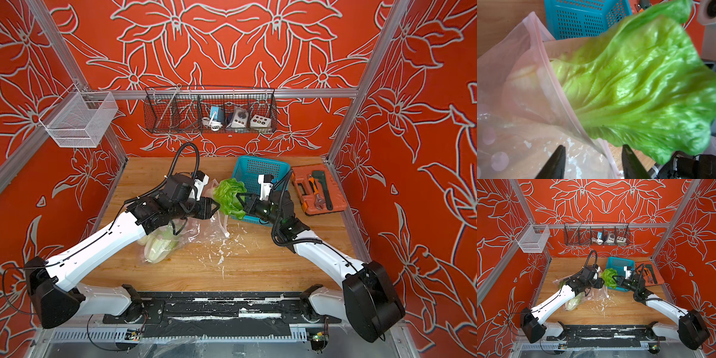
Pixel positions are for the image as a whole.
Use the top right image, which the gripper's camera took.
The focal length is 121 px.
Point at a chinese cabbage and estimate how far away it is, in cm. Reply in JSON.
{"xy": [641, 93], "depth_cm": 8.4}
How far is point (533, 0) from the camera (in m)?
0.37
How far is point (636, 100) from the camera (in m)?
0.09
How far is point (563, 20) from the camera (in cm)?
39.9
